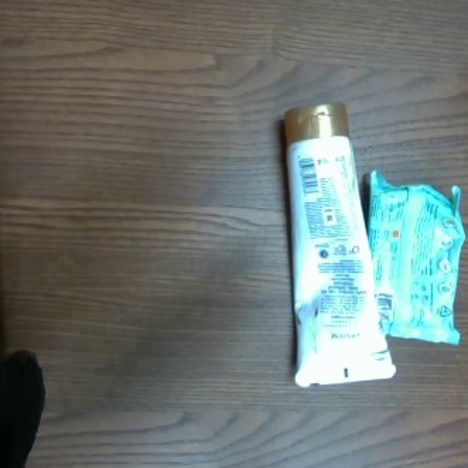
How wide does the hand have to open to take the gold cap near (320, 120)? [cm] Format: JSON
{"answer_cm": 2.5}
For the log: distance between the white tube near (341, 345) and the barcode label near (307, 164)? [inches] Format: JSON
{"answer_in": 5.3}
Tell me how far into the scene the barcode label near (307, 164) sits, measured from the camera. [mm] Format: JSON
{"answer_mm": 332}
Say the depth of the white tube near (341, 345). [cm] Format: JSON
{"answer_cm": 33.9}
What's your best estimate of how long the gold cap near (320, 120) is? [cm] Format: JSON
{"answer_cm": 4.6}
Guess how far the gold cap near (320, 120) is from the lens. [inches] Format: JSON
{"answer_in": 13.0}
